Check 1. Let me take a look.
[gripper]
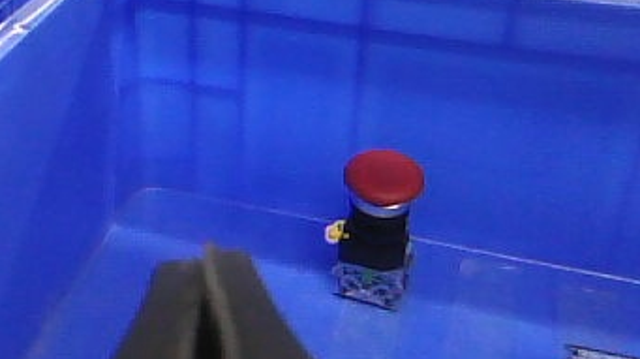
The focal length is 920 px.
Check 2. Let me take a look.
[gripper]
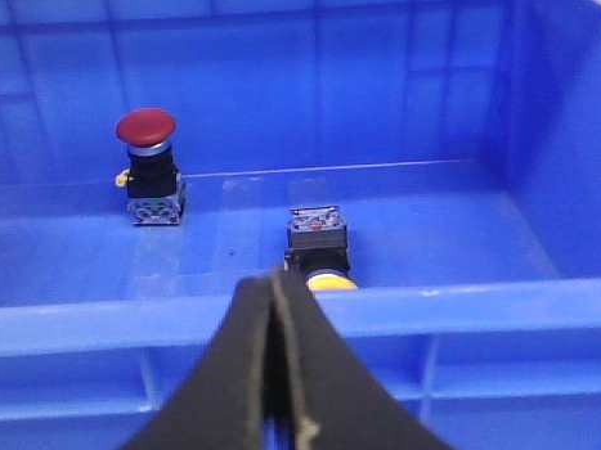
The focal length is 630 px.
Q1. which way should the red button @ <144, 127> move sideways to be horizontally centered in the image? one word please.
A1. right

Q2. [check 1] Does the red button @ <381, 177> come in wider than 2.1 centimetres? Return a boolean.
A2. true

